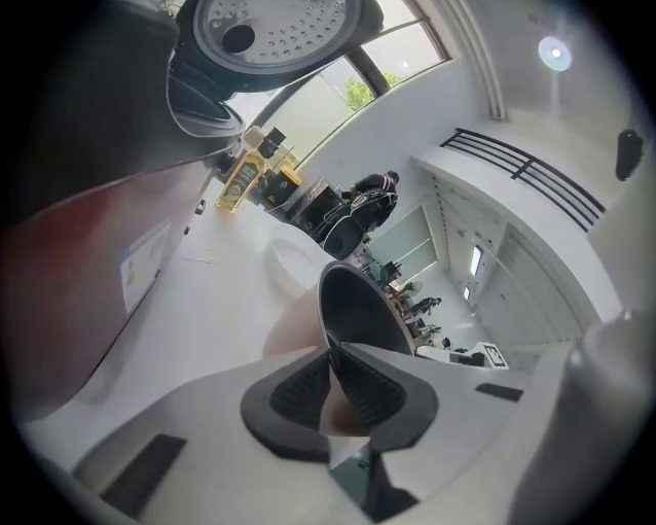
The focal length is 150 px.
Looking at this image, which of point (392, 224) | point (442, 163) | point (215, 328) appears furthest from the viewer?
point (392, 224)

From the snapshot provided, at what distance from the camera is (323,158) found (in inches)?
88.88

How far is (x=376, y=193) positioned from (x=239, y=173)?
52.34 inches

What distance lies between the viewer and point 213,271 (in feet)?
0.673

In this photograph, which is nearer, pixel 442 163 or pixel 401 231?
pixel 442 163

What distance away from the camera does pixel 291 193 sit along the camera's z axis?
87.41 inches

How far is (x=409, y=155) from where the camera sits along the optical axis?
235.6 cm

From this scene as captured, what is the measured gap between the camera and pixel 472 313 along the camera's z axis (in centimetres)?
397.7

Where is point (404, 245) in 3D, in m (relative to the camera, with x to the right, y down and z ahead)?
(2.188, -0.494, 4.150)

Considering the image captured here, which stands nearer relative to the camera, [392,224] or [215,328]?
[215,328]

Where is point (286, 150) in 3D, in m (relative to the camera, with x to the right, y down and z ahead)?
(-0.692, -1.846, 2.212)

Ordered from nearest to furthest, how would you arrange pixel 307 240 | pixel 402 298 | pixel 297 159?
pixel 307 240, pixel 297 159, pixel 402 298

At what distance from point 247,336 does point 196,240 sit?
174 mm

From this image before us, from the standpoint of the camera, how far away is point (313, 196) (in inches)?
79.60

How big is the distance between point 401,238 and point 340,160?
2.605 m

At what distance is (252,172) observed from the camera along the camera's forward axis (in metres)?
0.266

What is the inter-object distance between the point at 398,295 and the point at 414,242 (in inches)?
83.32

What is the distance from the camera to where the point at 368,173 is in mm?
2531

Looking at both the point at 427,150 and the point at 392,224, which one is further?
the point at 392,224

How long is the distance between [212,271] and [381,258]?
449.9 cm

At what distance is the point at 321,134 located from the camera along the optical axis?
7.088ft

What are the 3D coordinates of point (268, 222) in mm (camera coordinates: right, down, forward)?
(-170, -114, 425)

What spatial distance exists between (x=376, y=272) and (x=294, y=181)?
256.2 cm
